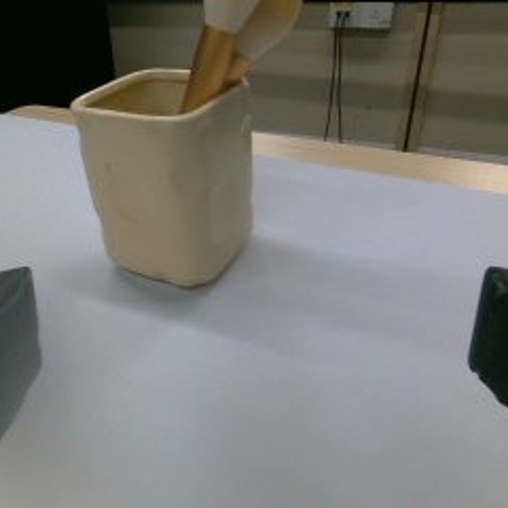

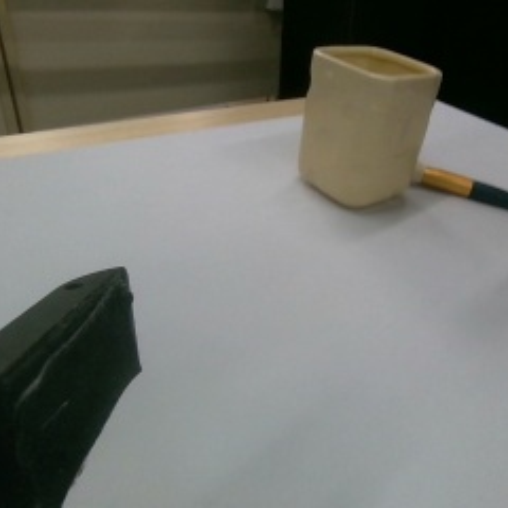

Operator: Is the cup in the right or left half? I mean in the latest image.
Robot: right
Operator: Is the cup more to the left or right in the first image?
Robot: left
